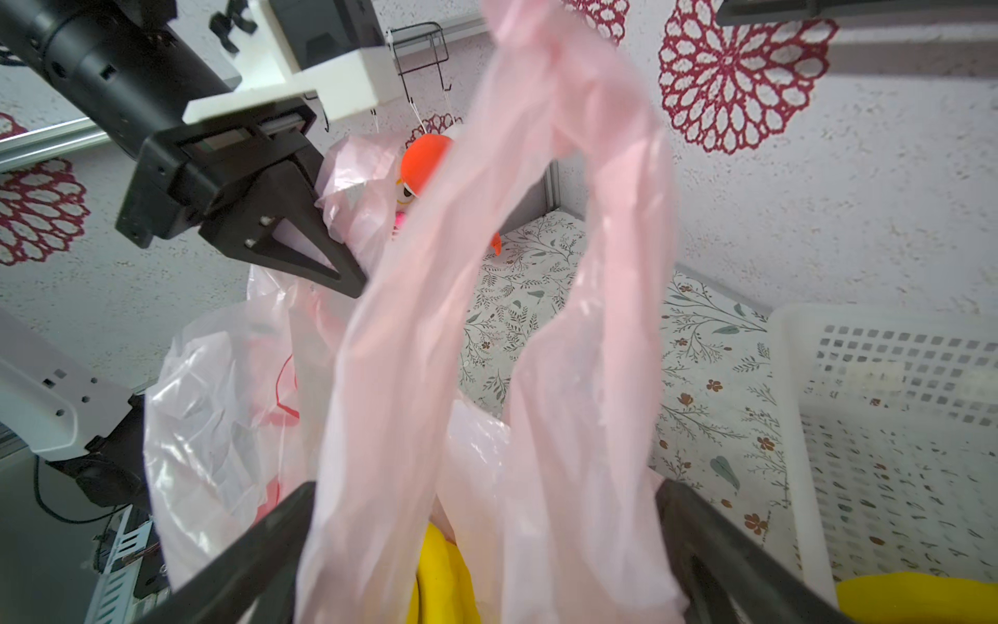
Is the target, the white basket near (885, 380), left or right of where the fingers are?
right
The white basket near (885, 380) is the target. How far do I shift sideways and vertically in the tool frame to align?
right: 14.8 in, down: 4.8 in
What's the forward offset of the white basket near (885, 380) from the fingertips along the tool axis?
8.3 in
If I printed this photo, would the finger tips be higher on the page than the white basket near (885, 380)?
no
